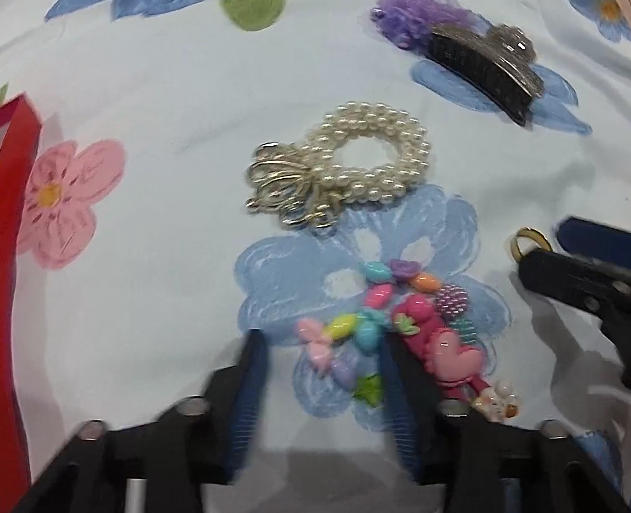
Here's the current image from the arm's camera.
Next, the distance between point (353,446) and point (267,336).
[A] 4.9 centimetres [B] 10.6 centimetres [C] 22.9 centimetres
[A]
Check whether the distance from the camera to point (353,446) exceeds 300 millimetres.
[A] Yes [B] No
[B]
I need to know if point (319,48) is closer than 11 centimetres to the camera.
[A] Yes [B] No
[B]
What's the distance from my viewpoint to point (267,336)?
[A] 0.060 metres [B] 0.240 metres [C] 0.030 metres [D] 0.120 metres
[D]
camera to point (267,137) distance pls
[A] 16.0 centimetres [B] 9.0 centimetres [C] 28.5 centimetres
[A]
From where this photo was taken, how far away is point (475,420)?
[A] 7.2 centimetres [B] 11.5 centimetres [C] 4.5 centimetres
[A]
